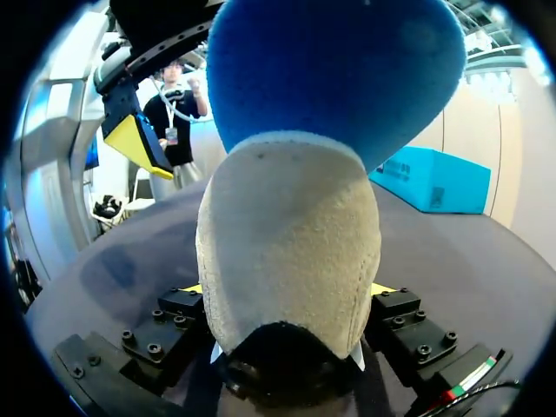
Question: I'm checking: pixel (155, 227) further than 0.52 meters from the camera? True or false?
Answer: False.

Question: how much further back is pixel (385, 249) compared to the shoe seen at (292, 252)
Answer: 0.155 meters.

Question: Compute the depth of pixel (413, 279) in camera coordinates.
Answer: 0.151 meters.

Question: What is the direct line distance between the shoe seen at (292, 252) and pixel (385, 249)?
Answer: 0.200 meters.

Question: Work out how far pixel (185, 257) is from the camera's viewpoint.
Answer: 0.187 meters.

